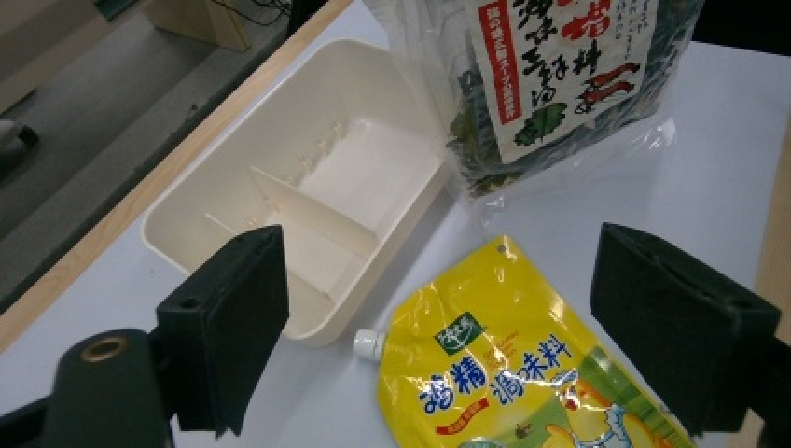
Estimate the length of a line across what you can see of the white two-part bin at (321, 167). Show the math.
True size ≈ 15.7 cm
Opposite edges: (236, 127), (402, 243)
Size in pixels = √((402 − 236)² + (243 − 127)²) = 203 px
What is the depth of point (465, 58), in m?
0.210
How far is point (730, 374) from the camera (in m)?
0.060
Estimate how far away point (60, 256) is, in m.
1.181
